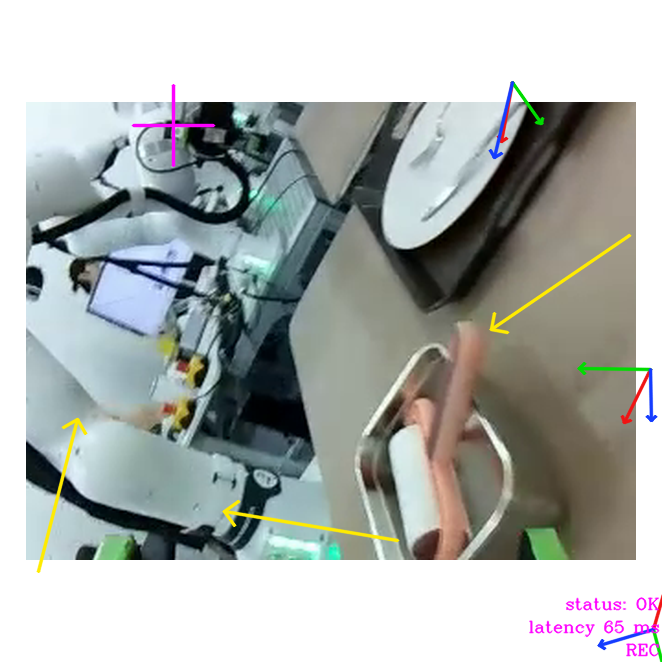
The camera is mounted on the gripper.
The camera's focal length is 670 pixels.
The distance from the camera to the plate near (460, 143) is 27.0 inches.
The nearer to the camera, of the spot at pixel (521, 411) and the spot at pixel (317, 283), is the spot at pixel (521, 411).
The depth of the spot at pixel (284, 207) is 87.9 inches.
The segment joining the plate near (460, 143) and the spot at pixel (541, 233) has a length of 8.4 inches.
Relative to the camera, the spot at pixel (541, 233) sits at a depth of 20.2 inches.
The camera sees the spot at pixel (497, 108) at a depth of 24.6 inches.
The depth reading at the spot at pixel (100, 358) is 165.8 inches.
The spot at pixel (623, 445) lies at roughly 14.0 inches from the camera.
